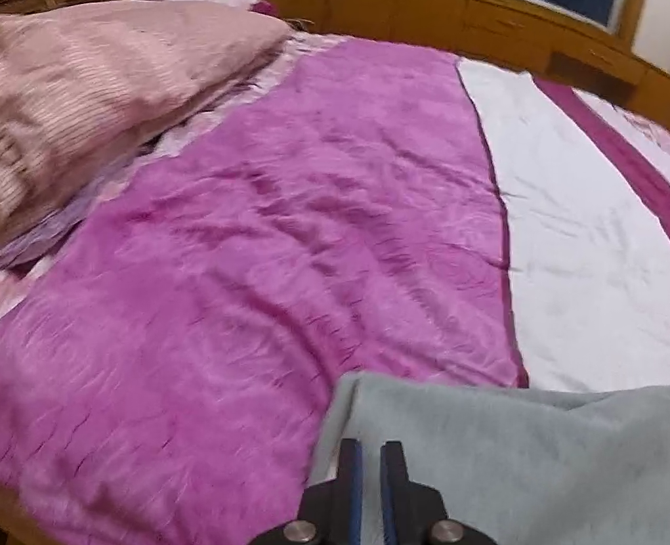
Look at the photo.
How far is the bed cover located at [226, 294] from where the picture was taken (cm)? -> About 28.1 cm
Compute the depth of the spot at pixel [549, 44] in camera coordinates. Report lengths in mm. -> About 1813 mm
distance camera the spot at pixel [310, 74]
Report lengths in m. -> About 0.767 m
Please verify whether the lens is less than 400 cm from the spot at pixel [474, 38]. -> Yes
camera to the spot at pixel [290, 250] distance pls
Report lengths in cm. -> About 32.6 cm
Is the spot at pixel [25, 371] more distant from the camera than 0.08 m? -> Yes
